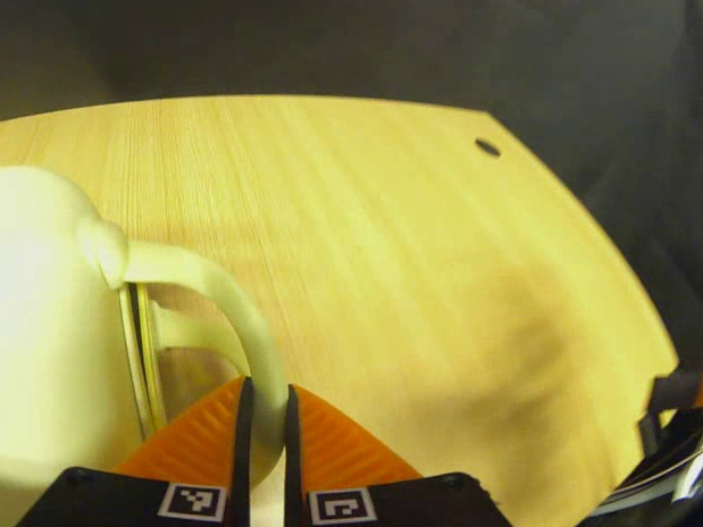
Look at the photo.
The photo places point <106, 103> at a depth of 13.0 inches.
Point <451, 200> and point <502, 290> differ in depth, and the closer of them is point <502, 290>.
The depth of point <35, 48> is 8.6 inches.
